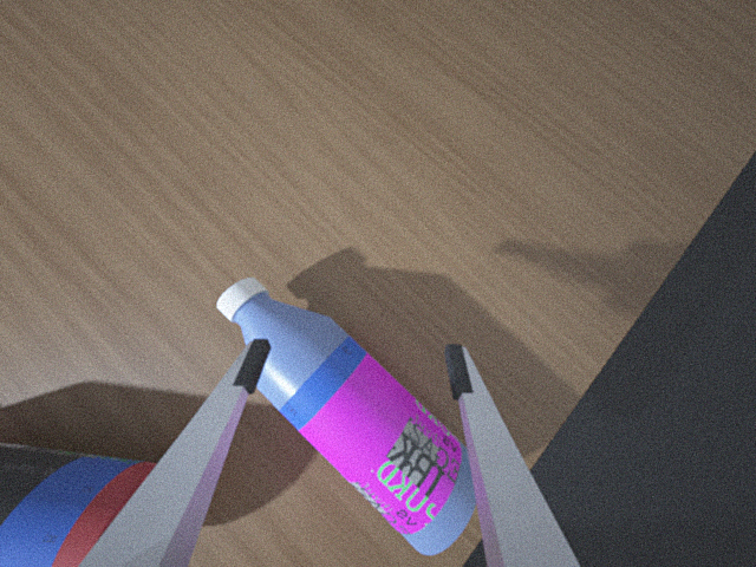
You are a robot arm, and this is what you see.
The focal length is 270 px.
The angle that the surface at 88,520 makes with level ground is 40°.
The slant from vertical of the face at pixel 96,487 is 26°.
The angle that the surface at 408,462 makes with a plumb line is 78°.
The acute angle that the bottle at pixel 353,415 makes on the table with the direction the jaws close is 41°.
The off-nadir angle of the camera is 9°.
